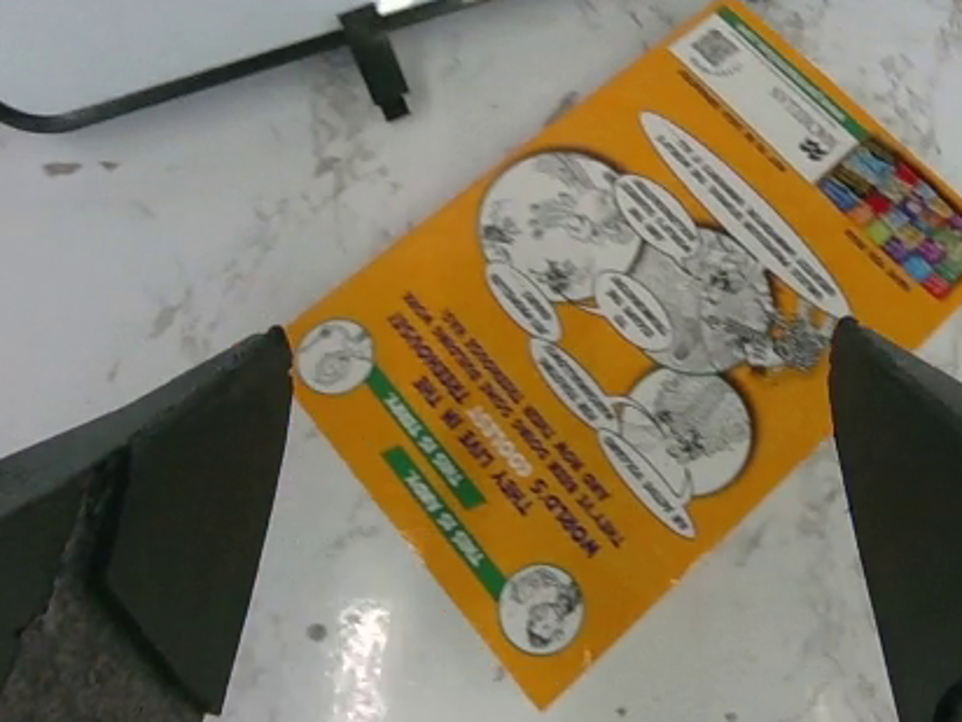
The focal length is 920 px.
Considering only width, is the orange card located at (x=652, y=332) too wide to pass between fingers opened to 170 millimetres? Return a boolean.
false
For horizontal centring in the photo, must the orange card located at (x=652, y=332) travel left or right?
left
